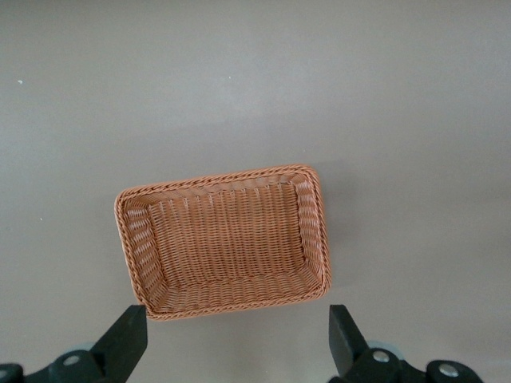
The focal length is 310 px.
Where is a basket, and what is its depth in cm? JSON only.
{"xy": [233, 241], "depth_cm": 57.9}
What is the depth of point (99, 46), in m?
0.52
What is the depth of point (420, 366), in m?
0.64
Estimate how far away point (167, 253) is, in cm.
58.2
